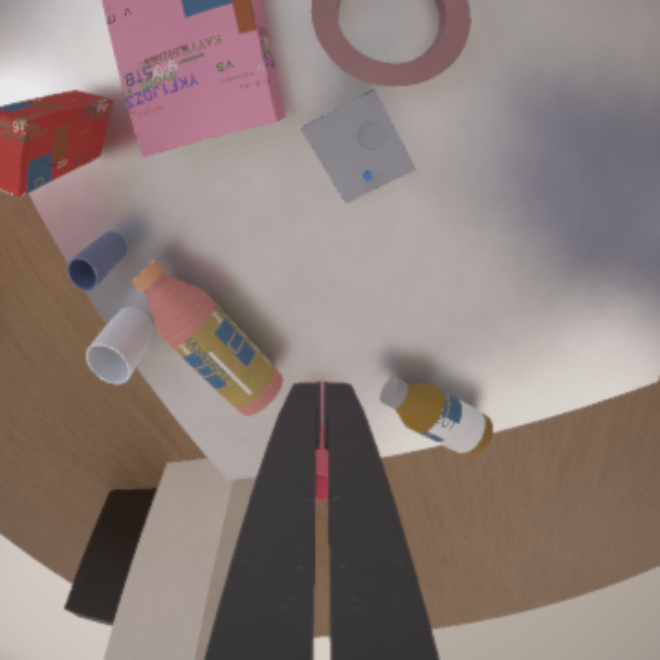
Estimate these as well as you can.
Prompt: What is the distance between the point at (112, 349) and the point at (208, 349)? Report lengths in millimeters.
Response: 94

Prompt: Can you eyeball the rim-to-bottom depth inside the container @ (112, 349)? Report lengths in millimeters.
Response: 65

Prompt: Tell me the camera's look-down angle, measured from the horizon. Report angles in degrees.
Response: 55

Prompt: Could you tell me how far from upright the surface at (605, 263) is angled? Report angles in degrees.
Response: 90

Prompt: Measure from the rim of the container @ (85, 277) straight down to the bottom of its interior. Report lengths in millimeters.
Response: 56

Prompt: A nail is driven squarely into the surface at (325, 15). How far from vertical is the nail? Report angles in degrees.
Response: 0

